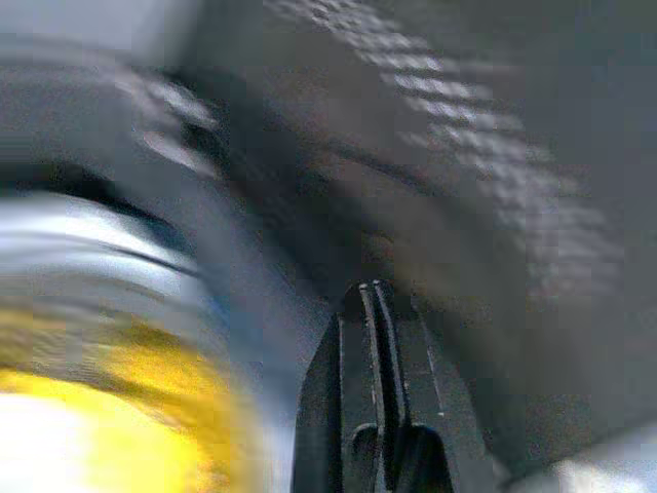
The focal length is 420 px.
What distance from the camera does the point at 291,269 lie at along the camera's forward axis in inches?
11.98

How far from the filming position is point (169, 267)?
0.42m

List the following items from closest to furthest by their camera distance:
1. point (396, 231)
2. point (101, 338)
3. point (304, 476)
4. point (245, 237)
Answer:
point (304, 476) → point (396, 231) → point (245, 237) → point (101, 338)

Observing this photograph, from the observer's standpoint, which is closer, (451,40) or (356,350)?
(356,350)

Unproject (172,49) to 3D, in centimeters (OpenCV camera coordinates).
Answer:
(-13.2, -16.2, 34.9)

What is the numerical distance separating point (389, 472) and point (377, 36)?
247mm

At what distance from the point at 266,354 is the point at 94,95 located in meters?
0.24

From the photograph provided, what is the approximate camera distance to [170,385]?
1.540ft

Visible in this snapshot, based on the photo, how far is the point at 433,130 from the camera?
0.24 metres

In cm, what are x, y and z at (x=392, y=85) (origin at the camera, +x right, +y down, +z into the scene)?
(3.9, -9.5, 25.2)

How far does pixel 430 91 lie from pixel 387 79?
0.03 metres

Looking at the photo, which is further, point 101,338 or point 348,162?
point 101,338

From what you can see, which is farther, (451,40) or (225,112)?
(225,112)

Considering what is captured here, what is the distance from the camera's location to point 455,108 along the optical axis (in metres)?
0.23

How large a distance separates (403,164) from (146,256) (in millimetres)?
284

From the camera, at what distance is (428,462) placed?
0.213 ft

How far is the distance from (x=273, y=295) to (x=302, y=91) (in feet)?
0.49

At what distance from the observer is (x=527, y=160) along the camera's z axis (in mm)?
213

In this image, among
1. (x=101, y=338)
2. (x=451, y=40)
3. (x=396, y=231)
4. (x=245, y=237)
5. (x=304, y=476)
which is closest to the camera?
(x=304, y=476)

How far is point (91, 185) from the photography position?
14.56 inches

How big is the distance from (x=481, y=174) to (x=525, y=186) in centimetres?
2.3

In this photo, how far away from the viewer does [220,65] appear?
0.33 metres

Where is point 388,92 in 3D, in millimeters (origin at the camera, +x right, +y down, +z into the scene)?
(37, -91, 254)
